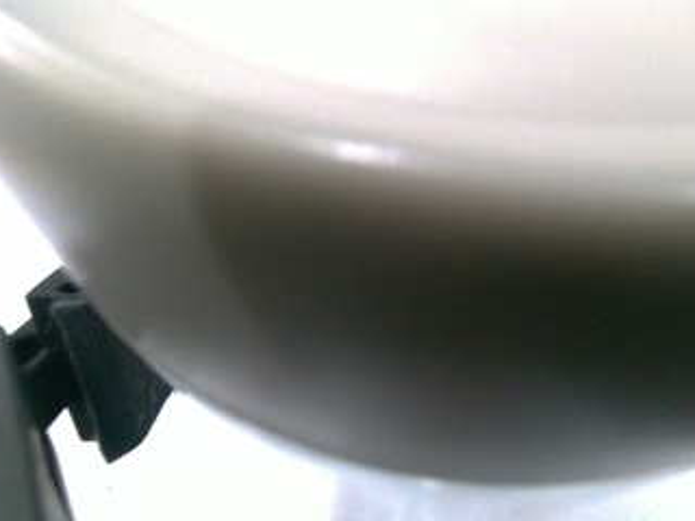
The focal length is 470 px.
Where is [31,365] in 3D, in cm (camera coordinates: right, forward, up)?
(-4.7, 7.4, -1.6)

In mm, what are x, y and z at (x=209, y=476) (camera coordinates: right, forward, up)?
(-49, 174, -78)

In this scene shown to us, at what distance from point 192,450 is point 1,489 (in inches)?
5.44

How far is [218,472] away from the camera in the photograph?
0.175 meters

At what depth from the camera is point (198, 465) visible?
0.176 m

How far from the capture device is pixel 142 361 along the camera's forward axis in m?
0.083

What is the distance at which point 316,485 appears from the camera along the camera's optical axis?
0.547ft

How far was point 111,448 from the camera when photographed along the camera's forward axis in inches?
3.10

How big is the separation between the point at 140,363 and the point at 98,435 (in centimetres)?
1.2

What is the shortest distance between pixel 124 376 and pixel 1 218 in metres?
0.244

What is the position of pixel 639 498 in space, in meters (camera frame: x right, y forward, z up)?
(0.104, 0.158, -0.085)

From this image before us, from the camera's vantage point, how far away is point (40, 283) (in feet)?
0.266

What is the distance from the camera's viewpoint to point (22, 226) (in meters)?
0.263

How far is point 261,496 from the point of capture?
168mm

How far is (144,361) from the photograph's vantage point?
84 millimetres
